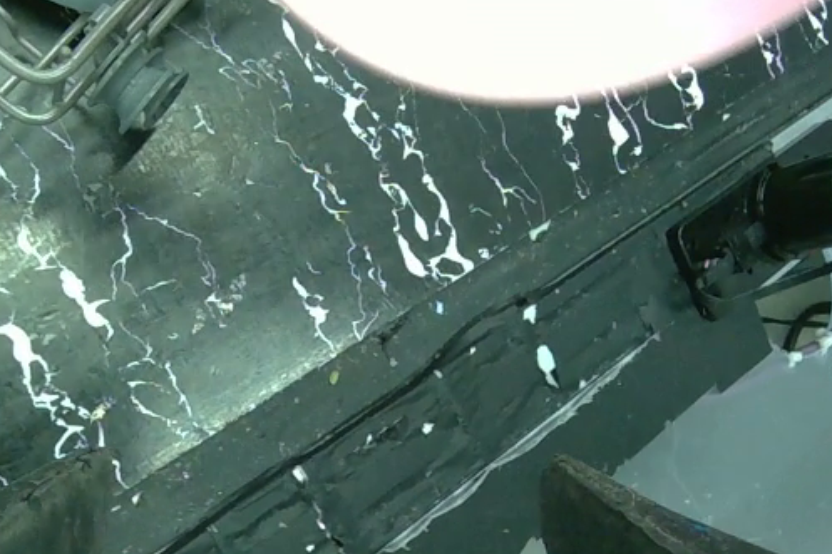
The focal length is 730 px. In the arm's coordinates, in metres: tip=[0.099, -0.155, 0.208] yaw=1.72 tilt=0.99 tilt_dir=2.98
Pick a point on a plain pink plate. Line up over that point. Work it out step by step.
Plain pink plate: at (536, 39)
Spot straight below the gripper: (145, 437)
Offset right in the image ≈ 0.070 m
Offset up in the image ≈ 0.113 m
Image right, in the arm's axes = (cos(yaw), sin(yaw)) = (cos(1.72), sin(1.72)) = (-0.149, 0.989)
Image up, in the arm's axes = (-sin(yaw), cos(yaw)) = (-0.989, -0.149)
Move = offset right × image right + offset up × image up = 0.070 × (-0.149, 0.989) + 0.113 × (-0.989, -0.149) = (-0.122, 0.052) m
New position = tip + move = (0.099, -0.155) + (-0.122, 0.052) = (-0.023, -0.103) m
Length of the move = √((-0.122)² + 0.052²) = 0.133 m
Lined up before moving (within 0.02 m)? 0.133 ≥ 0.02, so no
